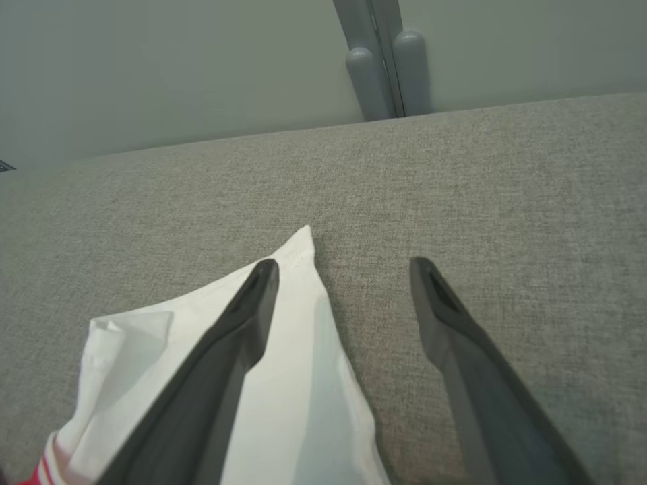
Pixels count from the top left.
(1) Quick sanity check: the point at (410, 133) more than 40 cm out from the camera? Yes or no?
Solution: no
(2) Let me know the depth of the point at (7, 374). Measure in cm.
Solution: 18.0 cm, roughly.
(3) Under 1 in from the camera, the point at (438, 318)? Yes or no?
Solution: no
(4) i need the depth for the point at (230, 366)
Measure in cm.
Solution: Roughly 7.0 cm.
